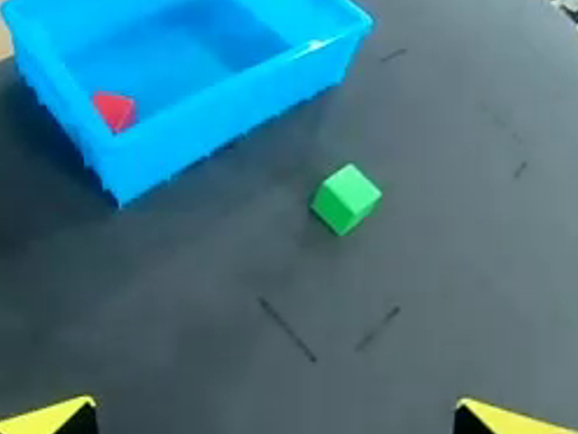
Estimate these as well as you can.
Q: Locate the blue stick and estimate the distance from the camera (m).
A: not in this picture
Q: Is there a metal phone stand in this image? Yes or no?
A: no
